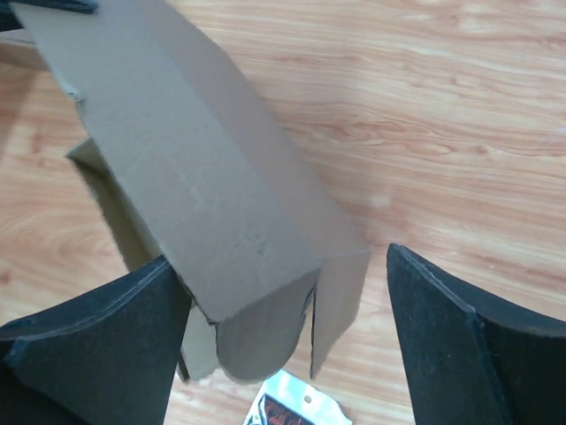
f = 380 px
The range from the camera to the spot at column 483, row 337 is 0.07 m.
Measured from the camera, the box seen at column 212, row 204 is 0.13 m away.
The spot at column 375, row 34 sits 0.43 m from the camera.
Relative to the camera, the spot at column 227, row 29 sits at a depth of 0.47 m.
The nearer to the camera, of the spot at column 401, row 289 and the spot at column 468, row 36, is the spot at column 401, row 289.
